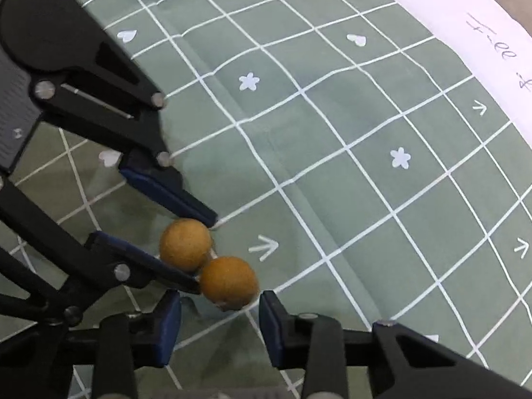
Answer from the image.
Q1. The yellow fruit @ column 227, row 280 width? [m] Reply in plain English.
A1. The width across the yellow fruit @ column 227, row 280 works out to 0.024 m.

